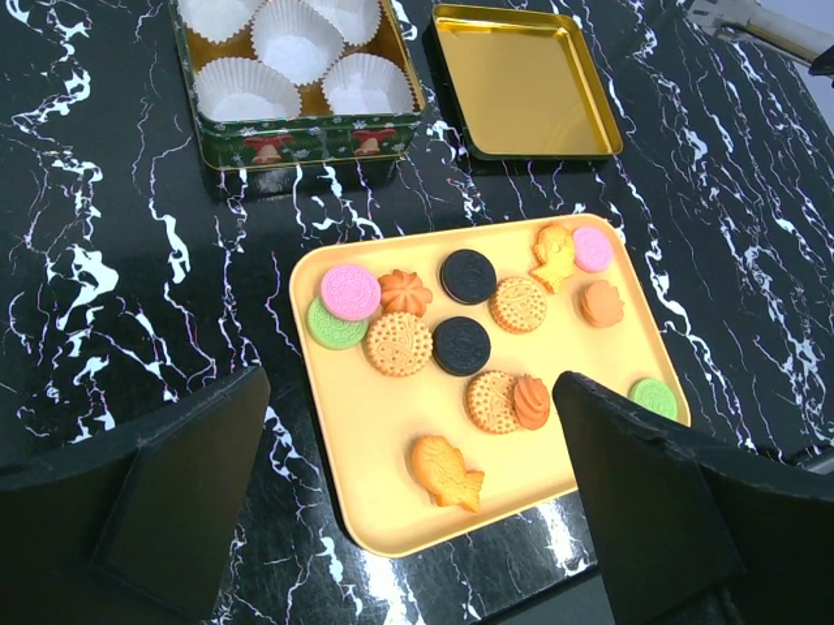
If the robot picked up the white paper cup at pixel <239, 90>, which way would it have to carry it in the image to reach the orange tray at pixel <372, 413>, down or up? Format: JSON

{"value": "down"}

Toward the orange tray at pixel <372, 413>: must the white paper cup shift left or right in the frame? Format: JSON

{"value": "right"}

